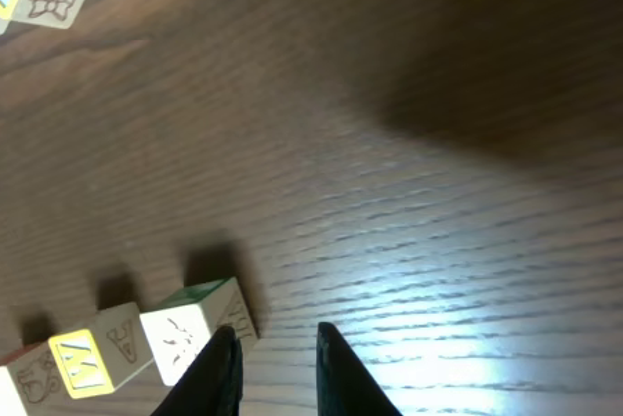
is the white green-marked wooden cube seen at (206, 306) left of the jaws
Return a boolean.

True

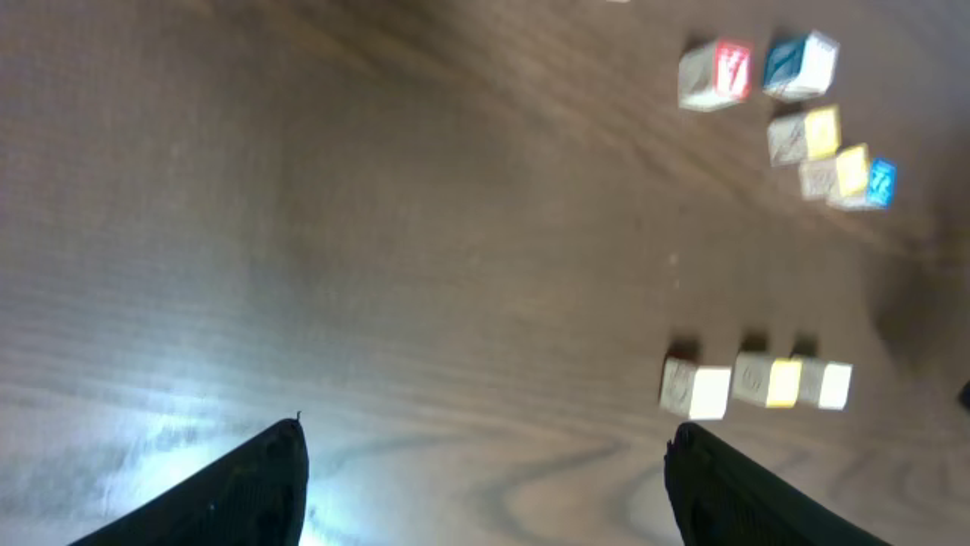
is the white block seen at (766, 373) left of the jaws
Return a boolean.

False

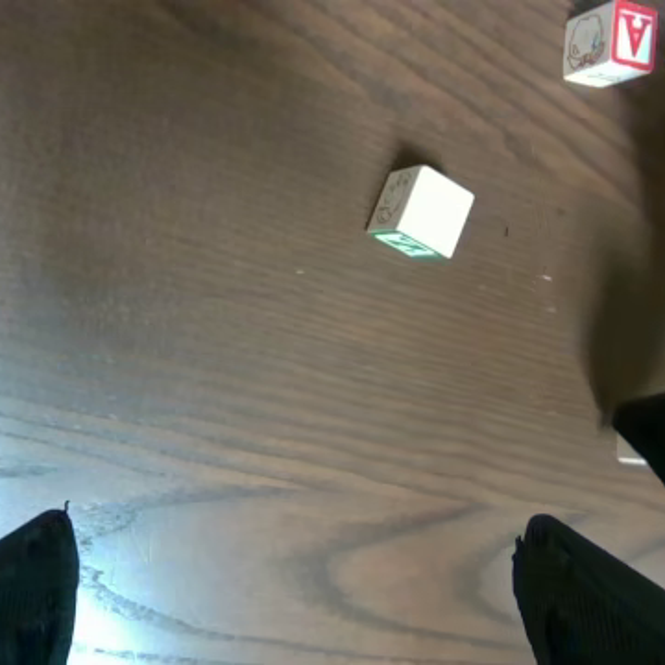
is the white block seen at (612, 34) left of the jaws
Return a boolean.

False

